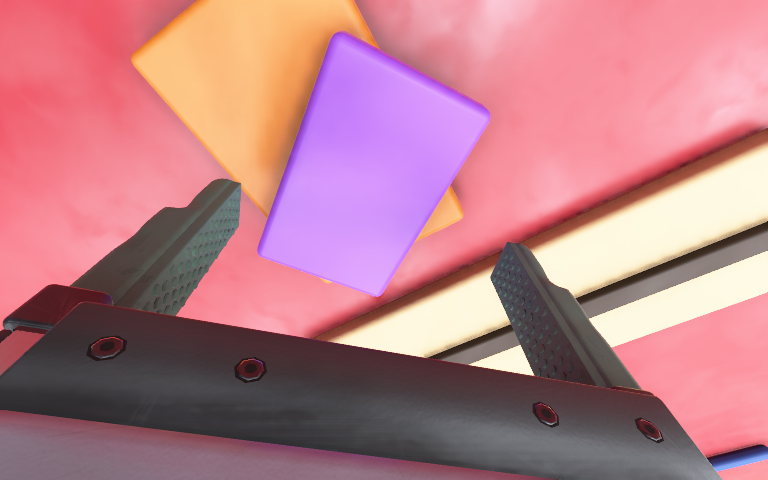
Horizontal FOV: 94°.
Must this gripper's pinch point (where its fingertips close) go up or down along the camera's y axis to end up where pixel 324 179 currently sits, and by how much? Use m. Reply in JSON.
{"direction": "up", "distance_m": 0.024}

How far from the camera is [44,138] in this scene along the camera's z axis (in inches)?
7.07

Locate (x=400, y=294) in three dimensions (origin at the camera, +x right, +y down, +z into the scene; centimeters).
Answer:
(1.1, 3.6, 23.9)

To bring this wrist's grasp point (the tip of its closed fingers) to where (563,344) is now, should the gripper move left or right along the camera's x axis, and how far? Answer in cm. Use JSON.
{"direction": "right", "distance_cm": 5.7}

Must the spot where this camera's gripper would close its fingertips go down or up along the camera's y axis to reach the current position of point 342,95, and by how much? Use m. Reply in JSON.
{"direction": "up", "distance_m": 0.053}

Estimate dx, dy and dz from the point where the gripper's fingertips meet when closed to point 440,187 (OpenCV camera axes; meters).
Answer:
(0.029, -0.021, 0.009)

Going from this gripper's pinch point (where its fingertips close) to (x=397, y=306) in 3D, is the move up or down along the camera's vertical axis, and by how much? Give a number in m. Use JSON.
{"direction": "down", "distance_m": 0.045}

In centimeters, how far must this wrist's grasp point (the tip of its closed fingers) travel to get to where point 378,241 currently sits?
2.4

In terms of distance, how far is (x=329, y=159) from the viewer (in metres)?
0.154

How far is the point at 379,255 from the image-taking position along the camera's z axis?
18.1 centimetres

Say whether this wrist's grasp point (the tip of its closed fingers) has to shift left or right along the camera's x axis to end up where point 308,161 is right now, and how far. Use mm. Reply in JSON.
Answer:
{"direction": "left", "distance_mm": 29}

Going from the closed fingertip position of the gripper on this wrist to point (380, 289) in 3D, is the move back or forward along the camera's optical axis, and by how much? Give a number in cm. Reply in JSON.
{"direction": "forward", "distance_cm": 4.1}

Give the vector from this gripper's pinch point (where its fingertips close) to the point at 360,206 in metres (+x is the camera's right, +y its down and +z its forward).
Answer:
(-0.007, -0.013, 0.014)

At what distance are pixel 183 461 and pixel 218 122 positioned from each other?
0.148 metres

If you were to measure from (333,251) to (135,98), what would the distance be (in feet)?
0.384

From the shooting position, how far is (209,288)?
0.234m

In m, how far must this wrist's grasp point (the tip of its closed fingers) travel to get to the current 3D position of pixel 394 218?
0.021

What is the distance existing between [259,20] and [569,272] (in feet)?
0.661

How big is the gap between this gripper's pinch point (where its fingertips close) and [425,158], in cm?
3.8

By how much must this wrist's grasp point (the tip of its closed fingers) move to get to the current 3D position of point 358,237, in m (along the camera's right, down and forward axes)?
(-0.009, 0.001, 0.023)
